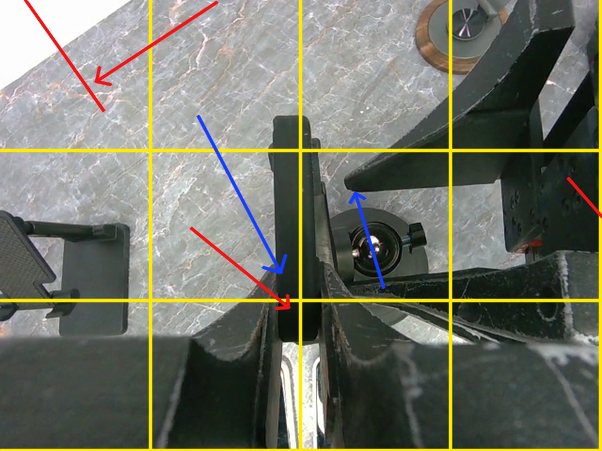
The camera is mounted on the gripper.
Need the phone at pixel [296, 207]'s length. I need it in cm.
6.9
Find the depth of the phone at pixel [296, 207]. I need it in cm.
11.1
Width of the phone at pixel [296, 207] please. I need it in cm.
1.2
